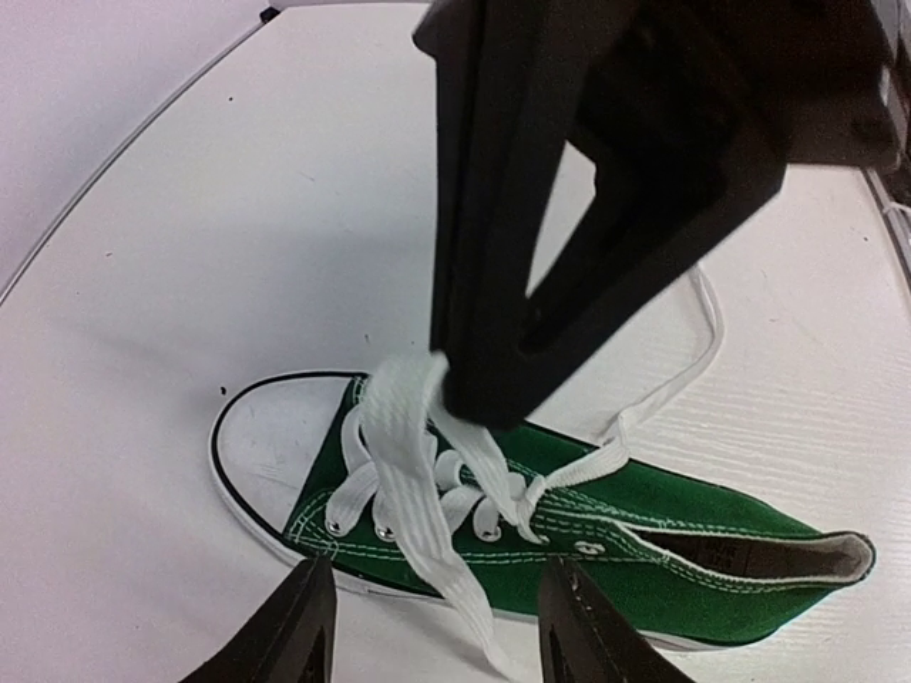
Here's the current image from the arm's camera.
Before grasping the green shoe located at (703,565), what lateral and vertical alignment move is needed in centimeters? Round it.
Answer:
8 cm to the right, 4 cm down
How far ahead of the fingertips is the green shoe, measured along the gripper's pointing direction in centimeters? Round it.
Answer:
Roughly 2 cm
